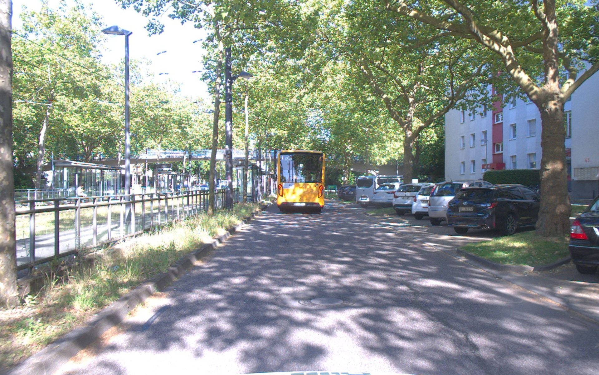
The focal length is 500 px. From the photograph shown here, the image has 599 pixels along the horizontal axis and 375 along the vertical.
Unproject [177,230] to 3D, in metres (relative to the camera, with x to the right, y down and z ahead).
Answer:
(-2.95, 1.03, 11.74)

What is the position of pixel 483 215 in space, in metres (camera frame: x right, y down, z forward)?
(5.10, 0.83, 14.34)

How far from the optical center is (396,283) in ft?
25.8

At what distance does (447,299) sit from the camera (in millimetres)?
6770

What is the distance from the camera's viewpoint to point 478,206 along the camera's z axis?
14496 mm

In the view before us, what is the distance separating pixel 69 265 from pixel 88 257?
42.9 inches

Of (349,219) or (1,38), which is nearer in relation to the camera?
(1,38)

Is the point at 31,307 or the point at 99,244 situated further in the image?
the point at 99,244

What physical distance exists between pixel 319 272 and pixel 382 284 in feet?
4.77

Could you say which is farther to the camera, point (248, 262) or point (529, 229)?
point (529, 229)

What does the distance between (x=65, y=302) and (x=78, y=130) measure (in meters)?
51.4

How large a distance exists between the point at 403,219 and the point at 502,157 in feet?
102

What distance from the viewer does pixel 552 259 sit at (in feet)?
30.2

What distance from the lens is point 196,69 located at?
885 inches

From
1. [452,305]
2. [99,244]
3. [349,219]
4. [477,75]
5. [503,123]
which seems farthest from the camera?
[503,123]

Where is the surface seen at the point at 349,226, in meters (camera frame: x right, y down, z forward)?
(1.63, 1.46, 18.33)

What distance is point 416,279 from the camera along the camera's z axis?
27.0ft

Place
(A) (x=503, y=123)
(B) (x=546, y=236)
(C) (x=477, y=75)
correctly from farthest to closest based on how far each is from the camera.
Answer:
(A) (x=503, y=123) > (C) (x=477, y=75) > (B) (x=546, y=236)

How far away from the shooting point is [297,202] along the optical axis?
86.7ft

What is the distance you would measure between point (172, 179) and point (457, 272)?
56984 millimetres

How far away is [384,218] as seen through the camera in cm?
2188

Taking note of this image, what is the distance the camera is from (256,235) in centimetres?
1485

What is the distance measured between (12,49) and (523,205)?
13.8 m
